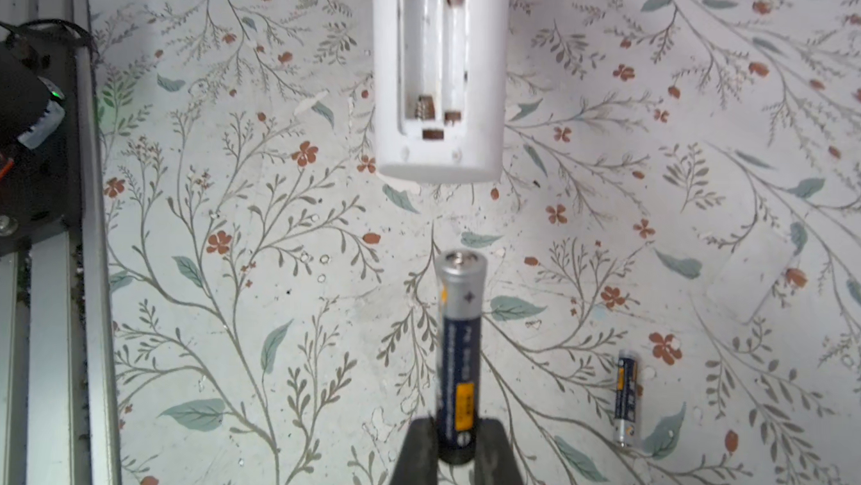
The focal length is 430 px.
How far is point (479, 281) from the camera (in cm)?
8.3
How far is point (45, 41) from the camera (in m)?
0.35
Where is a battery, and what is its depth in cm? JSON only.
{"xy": [459, 266], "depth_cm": 8.3}
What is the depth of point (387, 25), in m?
0.15
